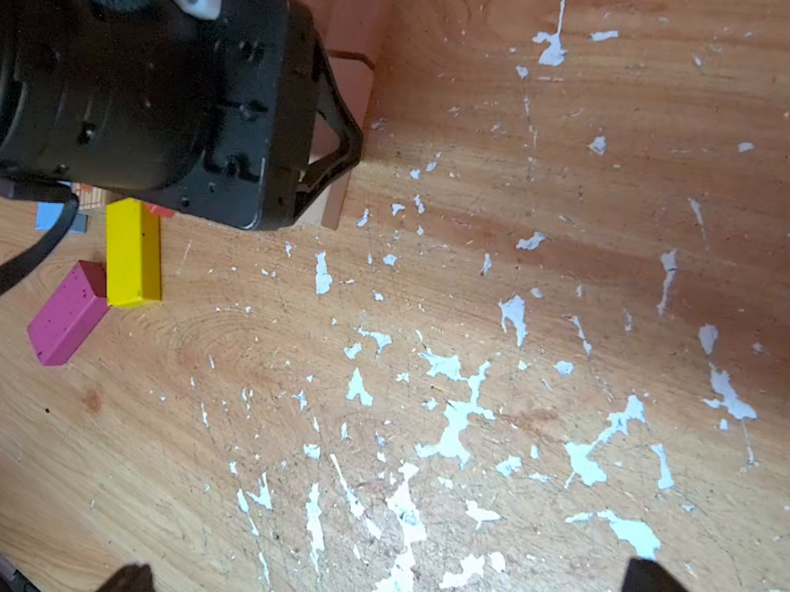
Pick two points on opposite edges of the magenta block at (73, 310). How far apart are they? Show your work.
Actual size ~ 6.7 cm
Opposite edges: (38, 357), (104, 270)
Apparent size = sqrt((104 - 38)**2 + (357 - 270)**2) = 109 px
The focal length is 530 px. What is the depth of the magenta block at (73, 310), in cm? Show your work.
Depth = focal length * actual size / apparent size = 530 * 6.7 / 109 = 32.6 cm
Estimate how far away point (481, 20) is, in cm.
24.5
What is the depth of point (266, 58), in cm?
16.6
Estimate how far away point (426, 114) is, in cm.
25.2
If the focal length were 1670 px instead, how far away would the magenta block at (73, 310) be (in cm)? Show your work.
Depth = focal length * actual size / apparent size = 1670 * 6.7 / 109 = 102.7 cm
